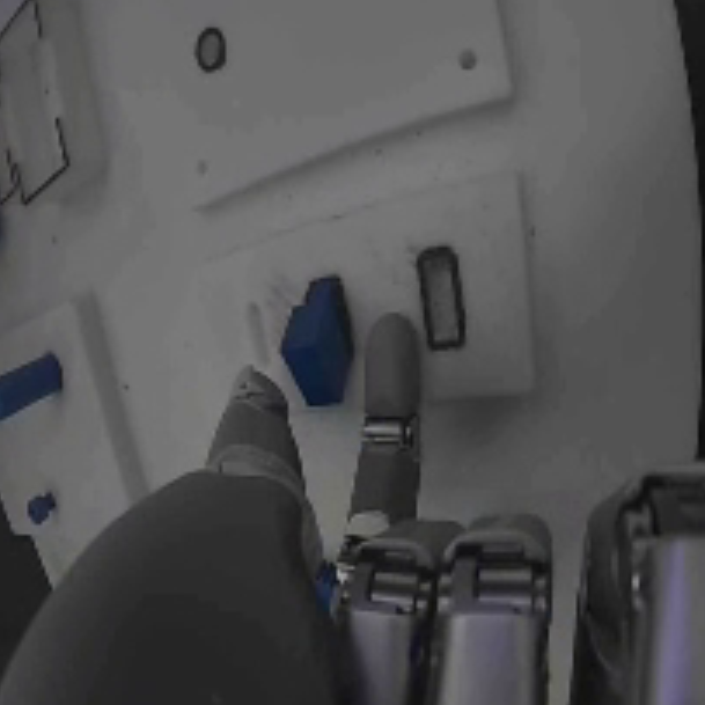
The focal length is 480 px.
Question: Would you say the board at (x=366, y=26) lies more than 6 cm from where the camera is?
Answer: yes

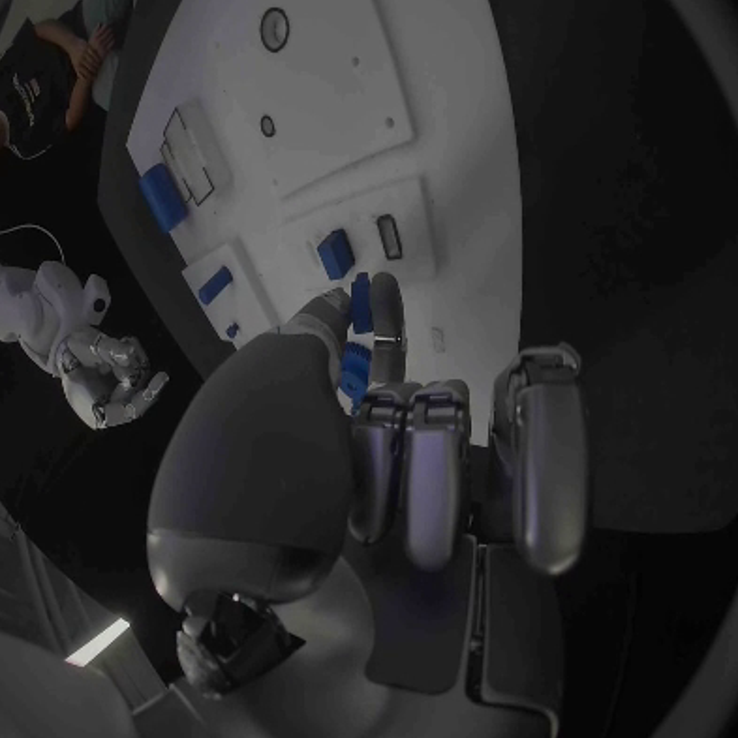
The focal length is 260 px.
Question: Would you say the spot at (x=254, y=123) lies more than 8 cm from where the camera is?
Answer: yes

